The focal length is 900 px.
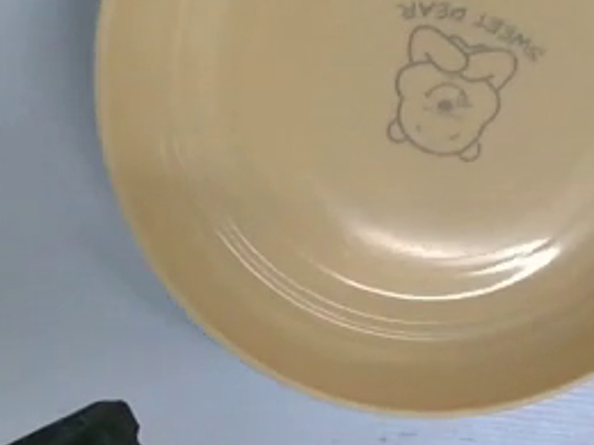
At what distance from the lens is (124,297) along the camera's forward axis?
0.965 feet

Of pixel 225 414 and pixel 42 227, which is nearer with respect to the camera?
pixel 42 227

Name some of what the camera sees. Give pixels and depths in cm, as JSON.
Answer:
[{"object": "tan plate", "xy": [448, 83], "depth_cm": 26.5}]

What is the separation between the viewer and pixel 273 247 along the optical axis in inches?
10.78

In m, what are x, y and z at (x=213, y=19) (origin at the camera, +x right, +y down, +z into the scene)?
(-0.021, -0.053, 0.250)

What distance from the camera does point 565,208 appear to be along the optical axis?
0.281 metres

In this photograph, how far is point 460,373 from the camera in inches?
11.23

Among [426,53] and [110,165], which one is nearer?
[110,165]

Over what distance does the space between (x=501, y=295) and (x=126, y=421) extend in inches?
6.52

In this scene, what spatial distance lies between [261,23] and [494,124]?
2.94 inches

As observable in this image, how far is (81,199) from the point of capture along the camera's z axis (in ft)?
0.927

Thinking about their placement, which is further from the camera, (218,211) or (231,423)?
(231,423)

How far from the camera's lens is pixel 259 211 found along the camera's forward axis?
270mm

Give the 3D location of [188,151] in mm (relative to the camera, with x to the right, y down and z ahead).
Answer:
(-29, -19, 259)

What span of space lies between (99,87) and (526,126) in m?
0.123

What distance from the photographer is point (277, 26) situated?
25.4 centimetres

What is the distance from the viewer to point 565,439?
1.065 feet

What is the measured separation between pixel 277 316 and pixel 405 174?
5.8cm
